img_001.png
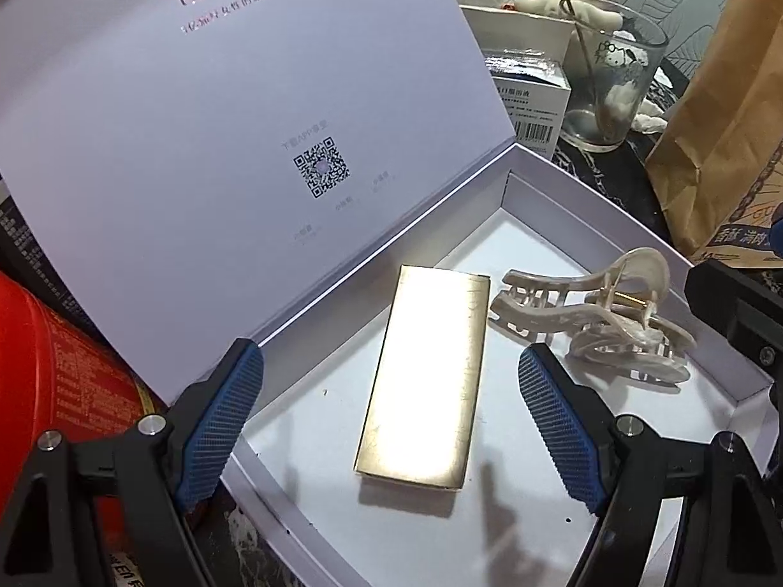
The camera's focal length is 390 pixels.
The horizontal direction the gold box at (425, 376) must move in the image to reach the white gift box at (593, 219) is right.
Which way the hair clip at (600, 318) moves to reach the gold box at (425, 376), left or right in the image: left.
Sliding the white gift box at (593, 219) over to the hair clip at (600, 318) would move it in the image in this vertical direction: down.
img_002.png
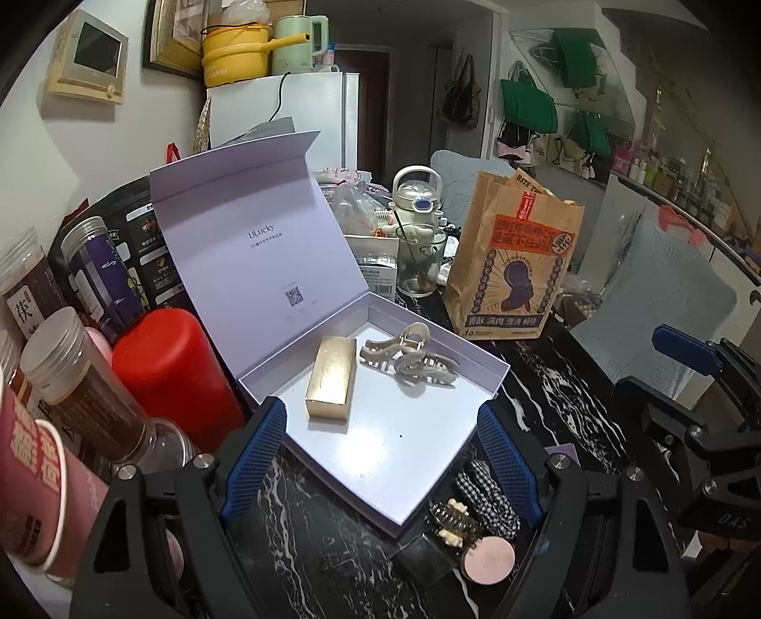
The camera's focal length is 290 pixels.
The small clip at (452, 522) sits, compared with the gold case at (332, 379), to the right in the photo.
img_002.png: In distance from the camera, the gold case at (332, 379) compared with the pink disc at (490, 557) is farther.
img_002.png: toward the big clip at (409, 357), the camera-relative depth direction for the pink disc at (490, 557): farther
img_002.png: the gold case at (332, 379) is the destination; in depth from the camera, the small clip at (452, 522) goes farther
